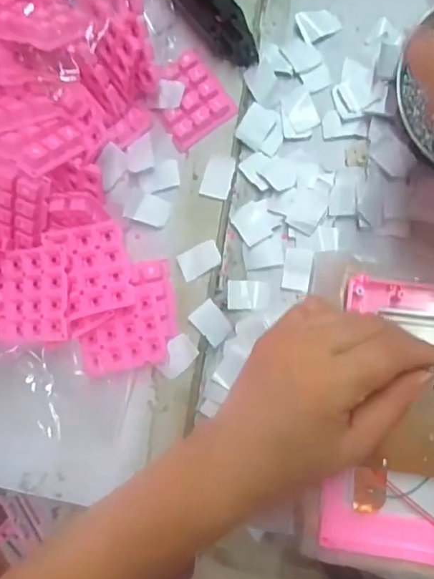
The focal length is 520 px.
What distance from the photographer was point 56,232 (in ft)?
1.173

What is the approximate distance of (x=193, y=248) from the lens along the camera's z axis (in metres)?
0.364

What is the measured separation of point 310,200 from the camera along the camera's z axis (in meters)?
0.358

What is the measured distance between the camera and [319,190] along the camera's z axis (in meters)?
0.357

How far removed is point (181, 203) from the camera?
375mm

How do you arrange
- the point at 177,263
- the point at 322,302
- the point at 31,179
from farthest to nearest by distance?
the point at 177,263, the point at 31,179, the point at 322,302

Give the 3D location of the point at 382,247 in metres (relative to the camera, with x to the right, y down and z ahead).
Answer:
(0.114, -0.029, 0.347)

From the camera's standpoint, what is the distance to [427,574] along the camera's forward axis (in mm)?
279

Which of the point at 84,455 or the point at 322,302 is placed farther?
the point at 84,455

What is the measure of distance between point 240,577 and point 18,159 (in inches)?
13.54

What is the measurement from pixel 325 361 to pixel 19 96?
253 millimetres

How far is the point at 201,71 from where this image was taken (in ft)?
1.251

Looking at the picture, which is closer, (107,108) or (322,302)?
(322,302)

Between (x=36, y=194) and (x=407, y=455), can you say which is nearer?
(x=407, y=455)

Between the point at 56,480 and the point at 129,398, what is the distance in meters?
0.080

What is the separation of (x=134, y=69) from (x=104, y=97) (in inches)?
1.15

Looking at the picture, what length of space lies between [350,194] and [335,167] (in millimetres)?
24

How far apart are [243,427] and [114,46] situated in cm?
26.0

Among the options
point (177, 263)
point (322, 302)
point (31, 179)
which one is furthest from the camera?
point (177, 263)

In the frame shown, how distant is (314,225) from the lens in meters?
0.355

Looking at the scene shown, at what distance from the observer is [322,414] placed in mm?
227

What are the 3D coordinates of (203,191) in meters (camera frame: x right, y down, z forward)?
(-0.007, -0.068, 0.372)

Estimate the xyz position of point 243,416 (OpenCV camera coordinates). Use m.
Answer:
(0.013, 0.063, 0.251)
